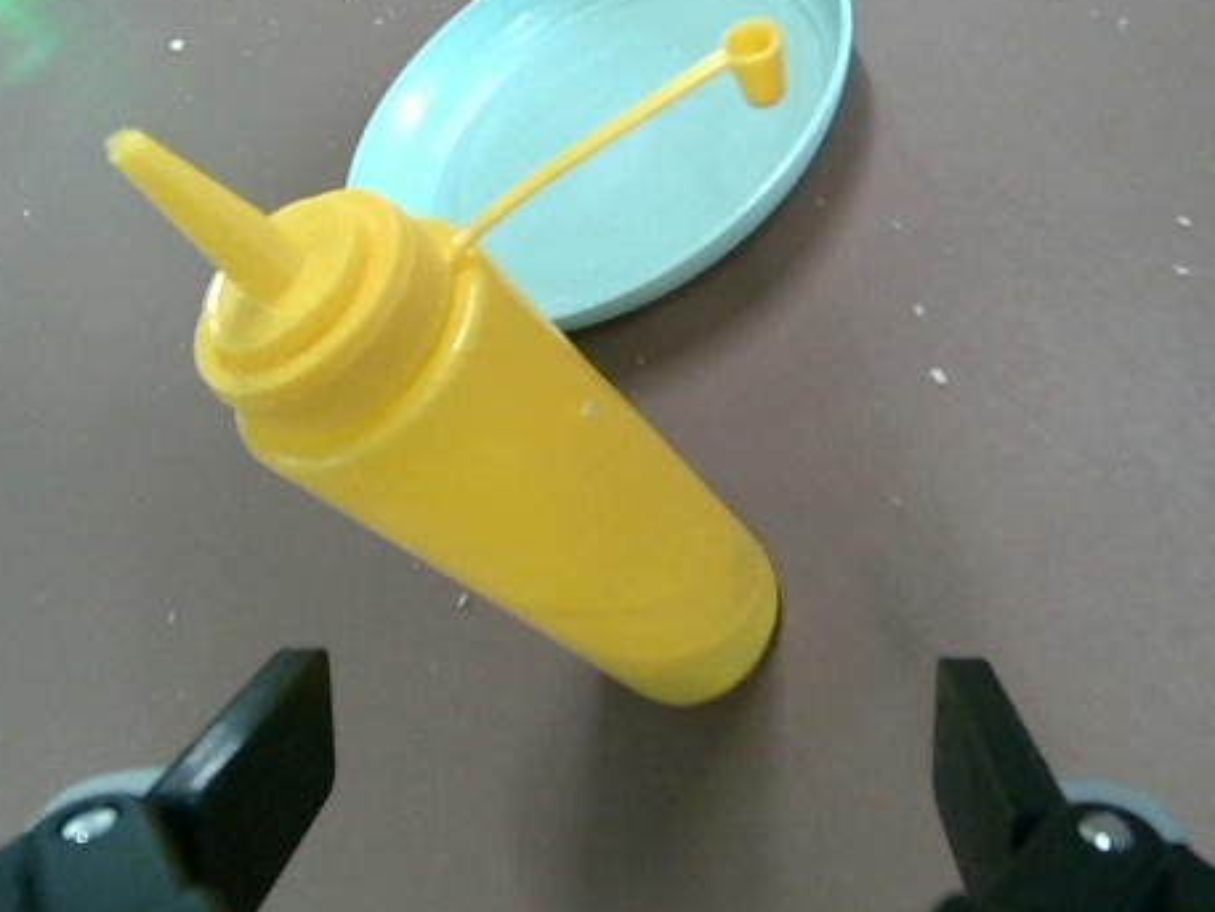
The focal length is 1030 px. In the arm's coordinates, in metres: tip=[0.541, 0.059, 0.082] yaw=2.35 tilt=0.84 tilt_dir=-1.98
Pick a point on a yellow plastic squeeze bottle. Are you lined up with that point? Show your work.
Yellow plastic squeeze bottle: at (381, 368)
Spot straight below the gripper: (813, 788)
Gap right in the picture: about -0.014 m
Gap up in the picture: about 0.030 m
Picture right, in the arm's axes = (cos(yaw), sin(yaw)) = (cos(2.35), sin(2.35)) = (-0.703, 0.711)
Picture up, in the arm's axes = (-sin(yaw), cos(yaw)) = (-0.711, -0.703)
Move = gap right * picture right + gap up * picture up = -0.014 * (-0.703, 0.711) + 0.030 * (-0.711, -0.703) = (-0.011, -0.031) m
Goal = tip + move = (0.541, 0.059) + (-0.011, -0.031) = (0.530, 0.028) m
Distance to move = sqrt((-0.011)^2 + (-0.031)^2) = 0.033 m
Lined up (within 0.02 m)? 0.033 >= 0.02, so no
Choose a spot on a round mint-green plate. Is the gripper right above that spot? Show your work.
Round mint-green plate: at (594, 22)
Spot straight below the gripper: (813, 788)
Gap right in the picture: about -0.070 m
Gap up in the picture: about 0.295 m
Picture right, in the arm's axes = (cos(yaw), sin(yaw)) = (cos(2.35), sin(2.35)) = (-0.703, 0.711)
Picture up, in the arm's axes = (-sin(yaw), cos(yaw)) = (-0.711, -0.703)
Move = gap right * picture right + gap up * picture up = -0.070 * (-0.703, 0.711) + 0.295 * (-0.711, -0.703) = (-0.161, -0.257) m
Goal = tip + move = (0.541, 0.059) + (-0.161, -0.257) = (0.380, -0.198) m
Distance to move = sqrt((-0.161)^2 + (-0.257)^2) = 0.303 m
Lined up (within 0.02 m)? 0.303 >= 0.02, so no
